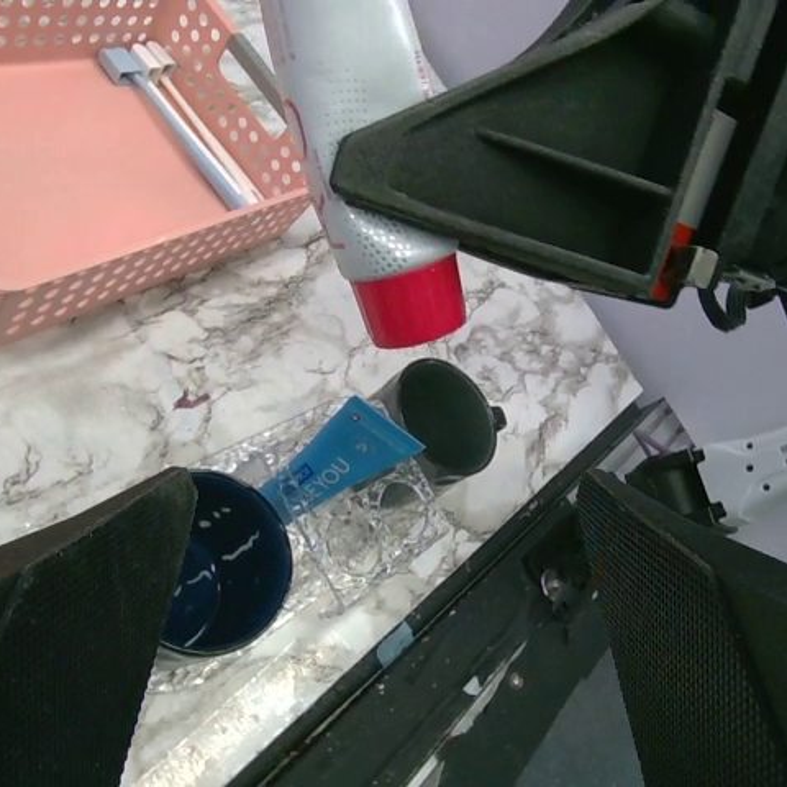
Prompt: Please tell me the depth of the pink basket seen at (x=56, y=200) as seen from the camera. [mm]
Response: Approx. 433 millimeters.

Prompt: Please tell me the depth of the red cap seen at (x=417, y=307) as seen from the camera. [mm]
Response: Approx. 158 millimeters.

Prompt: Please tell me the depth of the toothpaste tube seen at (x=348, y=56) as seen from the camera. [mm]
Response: Approx. 138 millimeters.

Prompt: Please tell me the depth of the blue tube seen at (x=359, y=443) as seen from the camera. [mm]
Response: Approx. 331 millimeters.

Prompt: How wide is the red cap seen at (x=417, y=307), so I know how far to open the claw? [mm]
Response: Approx. 18 millimeters.

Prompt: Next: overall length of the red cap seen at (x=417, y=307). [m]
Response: Approx. 0.025 meters.

